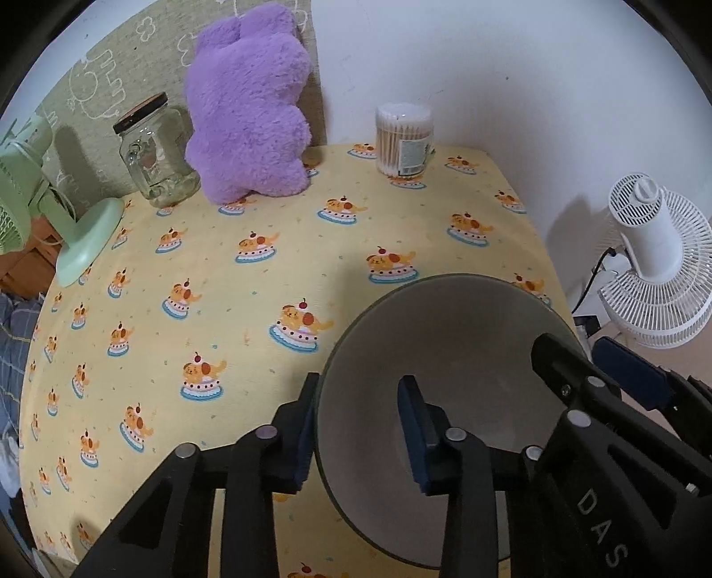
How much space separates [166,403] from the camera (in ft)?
0.52

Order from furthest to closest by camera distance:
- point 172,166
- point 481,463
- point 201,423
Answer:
1. point 172,166
2. point 201,423
3. point 481,463

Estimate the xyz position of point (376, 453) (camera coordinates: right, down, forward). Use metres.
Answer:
(0.008, 0.064, 0.110)

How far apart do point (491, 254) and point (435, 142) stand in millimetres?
197

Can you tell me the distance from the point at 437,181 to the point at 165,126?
306mm

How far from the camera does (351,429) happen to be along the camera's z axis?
0.10 m

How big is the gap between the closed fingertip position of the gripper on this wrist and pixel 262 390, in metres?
0.07

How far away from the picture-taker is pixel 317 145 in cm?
30.5

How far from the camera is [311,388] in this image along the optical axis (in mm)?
101

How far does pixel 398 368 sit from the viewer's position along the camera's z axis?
12.7 centimetres

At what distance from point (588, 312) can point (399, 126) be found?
1.10m

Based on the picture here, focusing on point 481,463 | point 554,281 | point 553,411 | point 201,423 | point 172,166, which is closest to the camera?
point 481,463

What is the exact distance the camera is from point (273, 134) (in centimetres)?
19.2

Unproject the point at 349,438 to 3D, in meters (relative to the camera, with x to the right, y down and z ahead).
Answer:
(-0.004, 0.051, 0.101)

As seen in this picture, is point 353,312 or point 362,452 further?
point 353,312

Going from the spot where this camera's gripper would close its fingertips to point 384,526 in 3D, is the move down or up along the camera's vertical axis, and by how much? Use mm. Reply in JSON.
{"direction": "down", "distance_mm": 43}

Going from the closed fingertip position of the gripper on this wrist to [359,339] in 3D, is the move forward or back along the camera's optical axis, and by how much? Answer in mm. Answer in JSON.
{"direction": "back", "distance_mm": 21}

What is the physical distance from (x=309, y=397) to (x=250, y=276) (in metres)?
0.14

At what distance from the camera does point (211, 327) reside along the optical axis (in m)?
0.19

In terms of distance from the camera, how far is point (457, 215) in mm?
231

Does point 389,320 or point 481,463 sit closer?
point 481,463

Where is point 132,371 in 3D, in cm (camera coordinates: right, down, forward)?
(-19.3, 5.2, 17.0)

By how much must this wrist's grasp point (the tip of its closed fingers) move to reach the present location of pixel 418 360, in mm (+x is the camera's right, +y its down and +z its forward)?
(30, -10, 1)

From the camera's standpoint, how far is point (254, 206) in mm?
249

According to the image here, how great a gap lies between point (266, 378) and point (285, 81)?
0.793 ft

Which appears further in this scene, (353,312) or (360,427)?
(353,312)

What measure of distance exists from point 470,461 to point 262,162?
0.26 m
